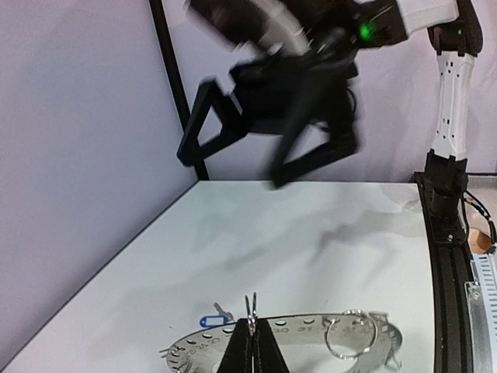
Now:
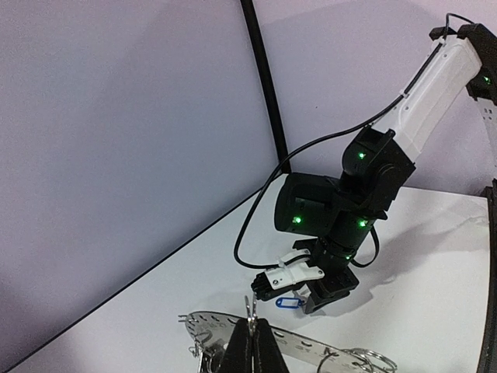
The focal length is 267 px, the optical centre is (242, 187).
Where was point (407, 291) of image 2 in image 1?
[339, 291]
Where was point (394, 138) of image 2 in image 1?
moved
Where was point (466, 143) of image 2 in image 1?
[388, 130]
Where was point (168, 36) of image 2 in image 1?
[70, 40]
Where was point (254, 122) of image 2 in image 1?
[163, 127]
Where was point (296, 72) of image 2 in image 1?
[205, 71]
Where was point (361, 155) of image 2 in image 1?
moved
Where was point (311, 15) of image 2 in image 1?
hidden
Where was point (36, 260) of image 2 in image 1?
out of view
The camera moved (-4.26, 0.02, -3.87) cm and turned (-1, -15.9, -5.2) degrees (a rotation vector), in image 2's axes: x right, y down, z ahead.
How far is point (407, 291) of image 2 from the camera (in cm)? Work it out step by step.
In image 1: (339, 291)
Lens distortion: too large to triangulate
Depth ≈ 37.7 cm
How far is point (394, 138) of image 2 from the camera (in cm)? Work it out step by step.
In image 1: it moved, so can't triangulate
Depth ≈ 25.8 cm
